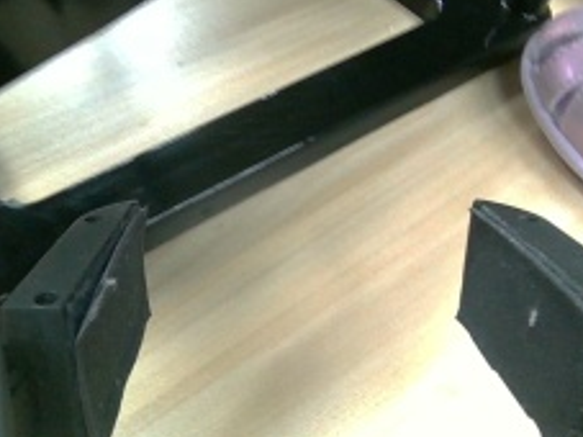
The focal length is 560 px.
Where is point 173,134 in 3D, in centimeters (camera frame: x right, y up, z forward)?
(-4.4, 3.1, 20.4)

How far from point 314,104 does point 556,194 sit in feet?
0.294

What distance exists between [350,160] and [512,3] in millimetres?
105

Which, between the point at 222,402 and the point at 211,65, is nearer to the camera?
the point at 222,402

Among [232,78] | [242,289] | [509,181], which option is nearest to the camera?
[242,289]

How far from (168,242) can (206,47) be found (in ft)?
0.318

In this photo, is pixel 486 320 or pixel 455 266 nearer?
pixel 486 320

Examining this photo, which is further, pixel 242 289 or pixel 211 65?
pixel 211 65

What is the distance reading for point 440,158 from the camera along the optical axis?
205 millimetres

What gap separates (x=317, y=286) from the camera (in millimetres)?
173

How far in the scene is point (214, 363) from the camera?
0.157m

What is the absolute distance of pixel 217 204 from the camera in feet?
0.597

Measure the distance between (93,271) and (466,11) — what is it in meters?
0.209

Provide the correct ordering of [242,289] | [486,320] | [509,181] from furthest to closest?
[509,181] > [242,289] > [486,320]

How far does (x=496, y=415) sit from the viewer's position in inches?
6.10

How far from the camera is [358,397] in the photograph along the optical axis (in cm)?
15.5

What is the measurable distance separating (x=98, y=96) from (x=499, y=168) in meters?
0.153

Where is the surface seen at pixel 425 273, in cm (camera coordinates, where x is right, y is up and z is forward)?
(4.1, -1.7, 17.8)

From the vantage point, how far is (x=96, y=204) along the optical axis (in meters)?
0.169

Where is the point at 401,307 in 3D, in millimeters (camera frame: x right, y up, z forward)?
(33, -27, 171)

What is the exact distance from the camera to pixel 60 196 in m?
0.169

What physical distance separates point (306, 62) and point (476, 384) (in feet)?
0.455

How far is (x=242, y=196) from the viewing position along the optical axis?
0.188m
